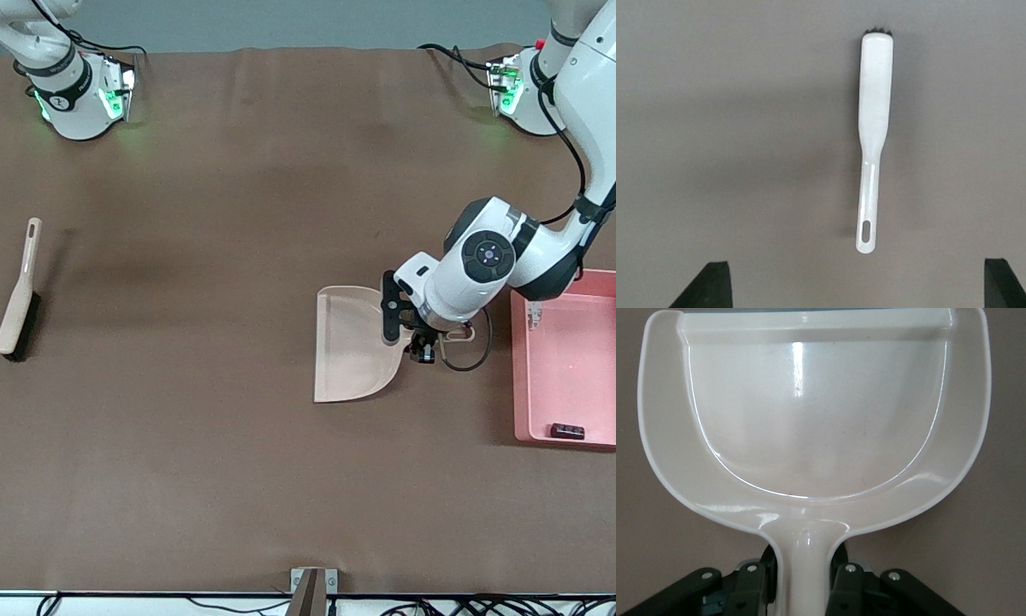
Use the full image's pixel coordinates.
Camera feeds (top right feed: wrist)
- Up or down relative to the camera picture to get the arm pointing at the brush at 875,98?
- Up.
- Estimate depth: the brush at 875,98. Roughly is fine. Spell it out.
- Fifty-four centimetres.
